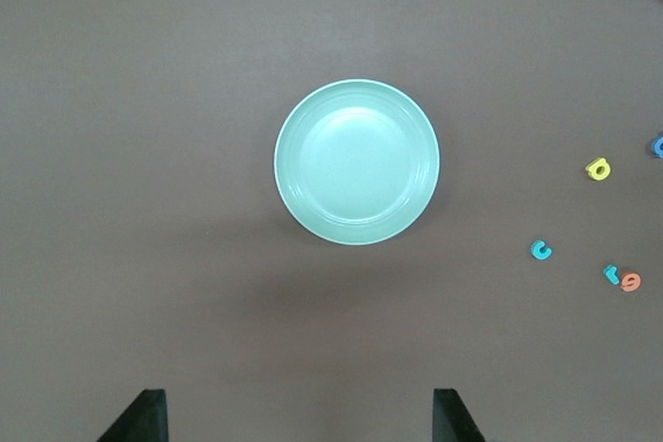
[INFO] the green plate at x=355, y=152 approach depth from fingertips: 40.3 centimetres
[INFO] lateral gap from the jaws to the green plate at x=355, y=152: 4.2 centimetres to the right
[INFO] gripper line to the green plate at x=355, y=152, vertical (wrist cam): 12.0 centimetres up
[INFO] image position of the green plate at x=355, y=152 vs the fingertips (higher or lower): higher
